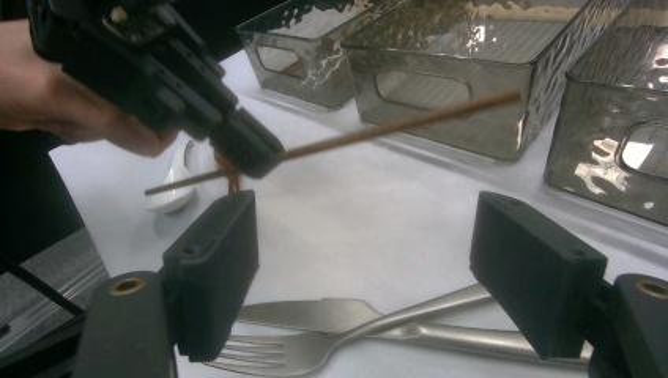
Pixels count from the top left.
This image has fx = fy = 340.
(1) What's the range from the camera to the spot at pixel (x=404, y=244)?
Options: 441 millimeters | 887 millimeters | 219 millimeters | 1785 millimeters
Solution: 219 millimeters
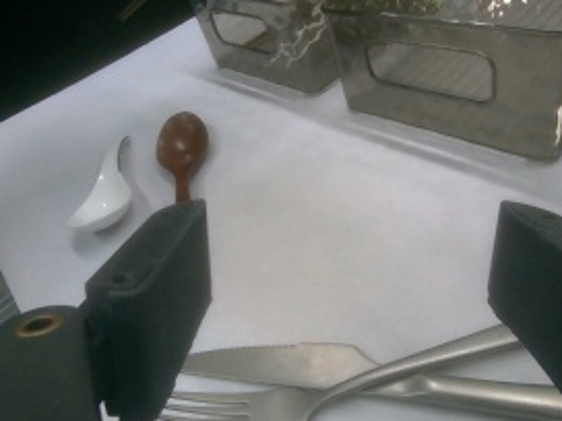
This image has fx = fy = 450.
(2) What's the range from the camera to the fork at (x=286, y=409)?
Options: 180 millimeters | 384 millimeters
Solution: 180 millimeters
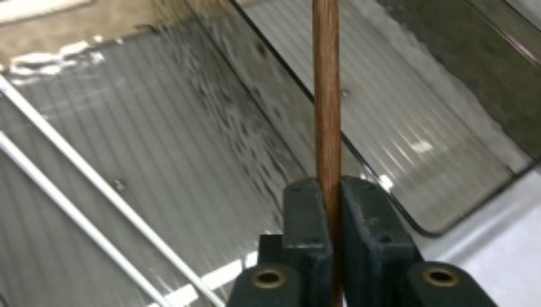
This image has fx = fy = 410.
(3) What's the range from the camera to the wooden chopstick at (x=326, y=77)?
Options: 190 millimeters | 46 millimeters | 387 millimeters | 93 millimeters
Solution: 93 millimeters
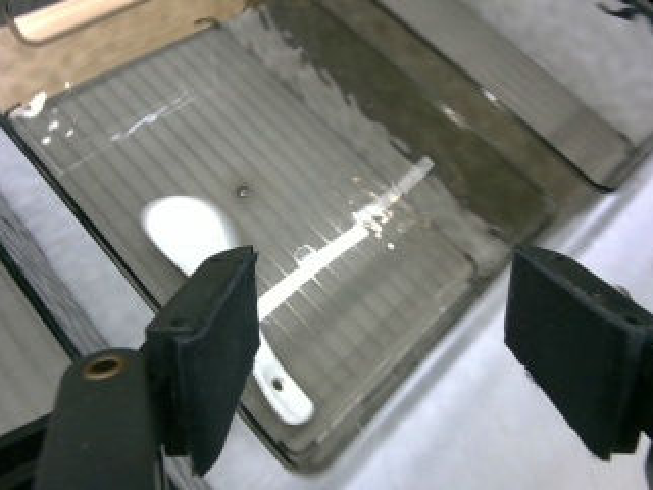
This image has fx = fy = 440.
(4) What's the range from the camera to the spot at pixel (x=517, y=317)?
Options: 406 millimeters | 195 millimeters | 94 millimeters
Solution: 94 millimeters
